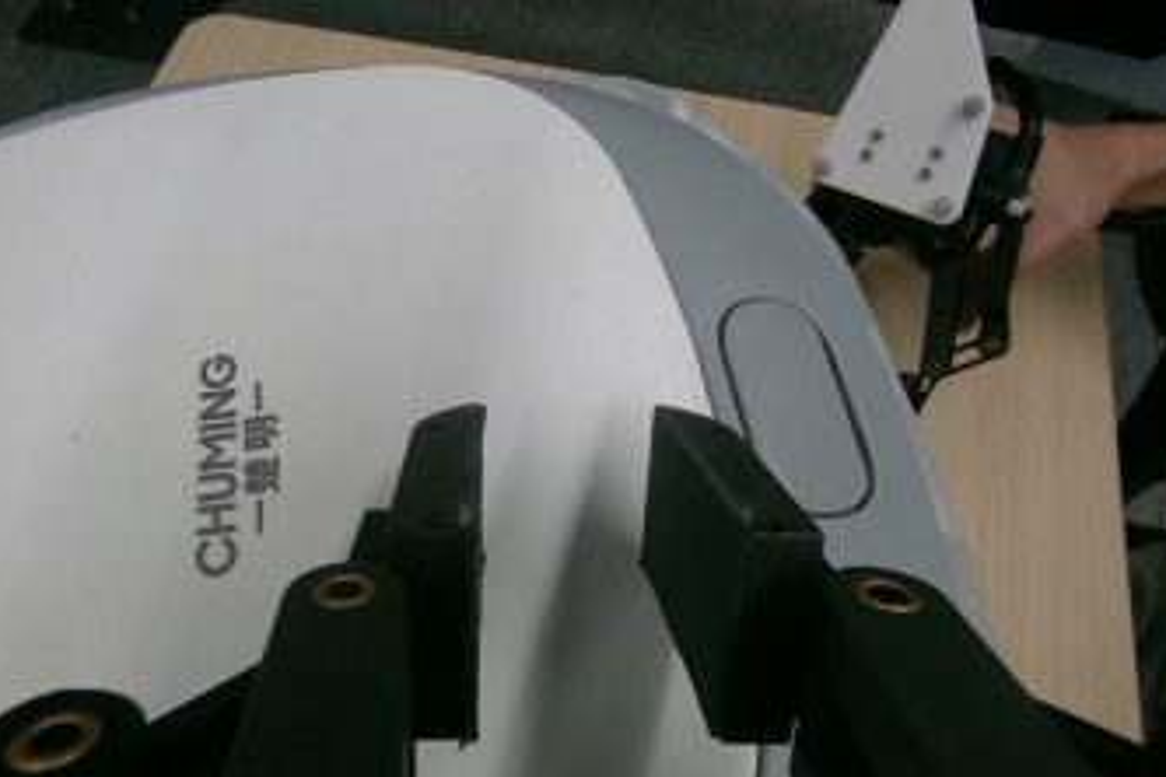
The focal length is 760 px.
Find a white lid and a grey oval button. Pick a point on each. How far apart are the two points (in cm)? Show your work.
White lid: pixel (110, 264), depth: about 13.9 cm
Grey oval button: pixel (796, 404), depth: about 12.8 cm
Gap across the image: about 12.4 cm
Depth gap = 13.9 - 12.8 = 1.1 cm
Straight-line distance = sqrt(gap across the image^2 + depth gap^2) = sqrt(12.4^2 + 1.1^2) = 12.4 cm
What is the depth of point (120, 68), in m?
1.442
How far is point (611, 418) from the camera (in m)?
0.125
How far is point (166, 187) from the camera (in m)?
0.146
